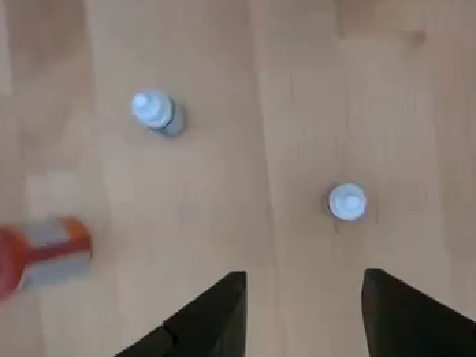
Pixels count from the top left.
In the plane at right angles to the fingers, the tool must move to align with the tiny white-capped bottle @ (157,111) by 6.4 cm left and 2.9 cm up.
The tiny white-capped bottle @ (157,111) lies ahead of the gripper tips, along the gripper axis, by 11.8 cm.
